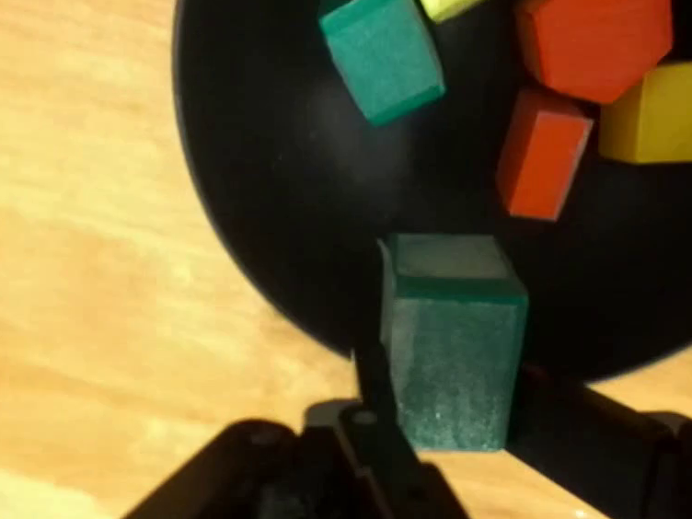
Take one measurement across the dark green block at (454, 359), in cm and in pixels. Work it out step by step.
True span ≈ 5.6 cm
Opposite edges: (454, 235), (454, 450)
Apparent span = 450 - 235 = 215 px
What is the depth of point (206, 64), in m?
0.172
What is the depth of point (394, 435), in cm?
11.9
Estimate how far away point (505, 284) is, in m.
0.151
